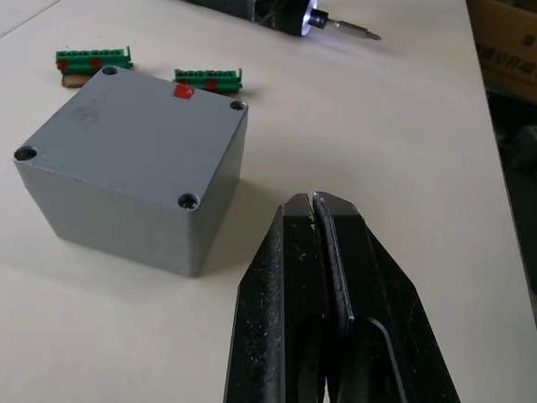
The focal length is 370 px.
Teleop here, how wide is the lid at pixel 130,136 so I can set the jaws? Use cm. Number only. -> 7.6
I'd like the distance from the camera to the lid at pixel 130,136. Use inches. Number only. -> 6.1
